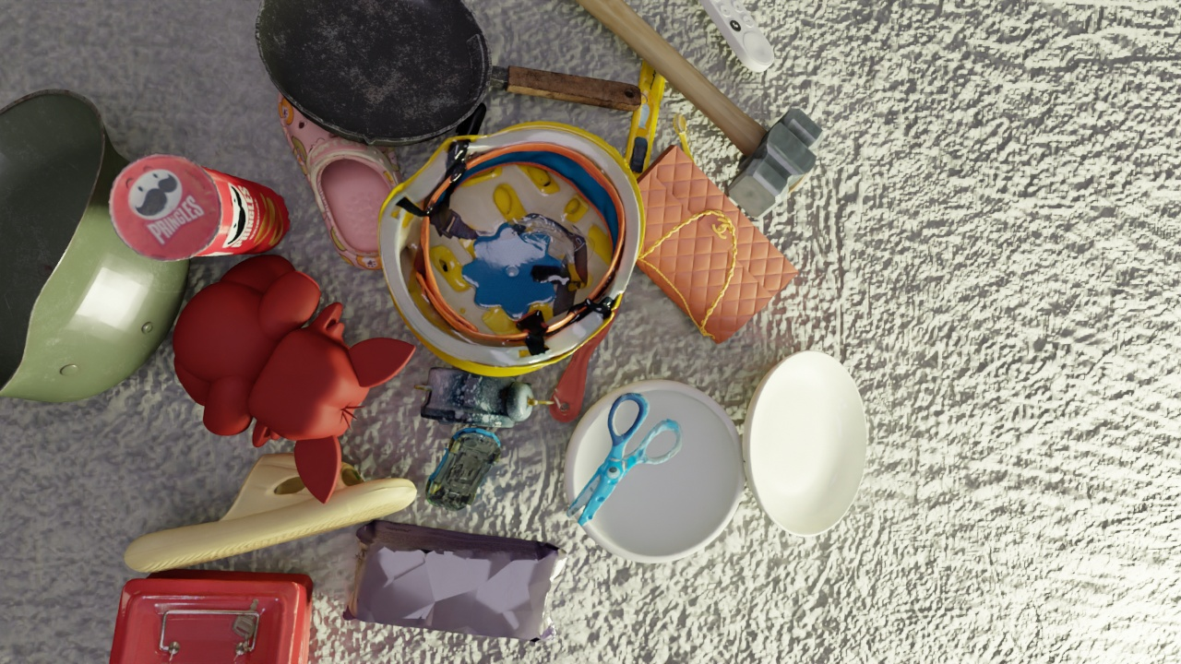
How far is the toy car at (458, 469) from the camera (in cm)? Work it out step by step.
Edge pixels: (485, 429), (442, 507)
Actual size across the view ≈ 8.6 cm
Size in the image = √((485 − 442)² + (507 − 429)²) = 89 px
Focal length ≈ 850 px
Distance from the camera = focal length × actual size ÷ size in the image = 850 × 8.6 ÷ 89 = 82.1 cm
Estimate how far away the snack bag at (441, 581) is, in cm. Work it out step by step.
Edge pixels: (356, 568), (548, 594)
Actual size across the view ≈ 18.8 cm
Size in the image = √((548 − 356)² + (594 − 568)²) = 194 px
Distance from the camera = focal length × actual size ÷ size in the image = 850 × 18.8 ÷ 194 = 82.4 cm
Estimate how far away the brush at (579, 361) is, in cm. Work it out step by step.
Edge pixels: (615, 309), (573, 420)
Actual size across the view ≈ 11.7 cm
Size in the image = √((615 − 573)² + (420 − 309)²) = 119 px
Distance from the camera = focal length × actual size ÷ size in the image = 850 × 11.7 ÷ 119 = 83.6 cm
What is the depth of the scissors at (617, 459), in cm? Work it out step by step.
Edge pixels: (648, 406), (567, 514)
Actual size across the view ≈ 12.6 cm
Size in the image = √((648 − 567)² + (514 − 406)²) = 135 px
Distance from the camera = focal length × actual size ÷ size in the image = 850 × 12.6 ÷ 135 = 79.3 cm
